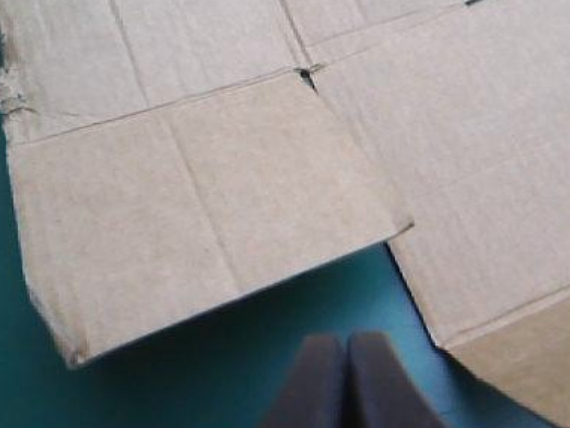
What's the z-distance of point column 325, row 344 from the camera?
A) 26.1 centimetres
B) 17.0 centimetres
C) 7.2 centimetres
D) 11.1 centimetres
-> D
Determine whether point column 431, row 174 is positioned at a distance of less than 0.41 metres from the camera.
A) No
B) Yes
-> B
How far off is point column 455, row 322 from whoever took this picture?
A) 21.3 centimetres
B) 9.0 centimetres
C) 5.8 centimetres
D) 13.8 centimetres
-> A
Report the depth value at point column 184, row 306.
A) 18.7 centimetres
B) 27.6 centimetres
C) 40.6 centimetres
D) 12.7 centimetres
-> A
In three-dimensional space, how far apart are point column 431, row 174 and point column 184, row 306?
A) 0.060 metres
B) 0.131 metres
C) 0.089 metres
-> C
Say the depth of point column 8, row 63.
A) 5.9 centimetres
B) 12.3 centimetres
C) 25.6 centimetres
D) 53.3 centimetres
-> C
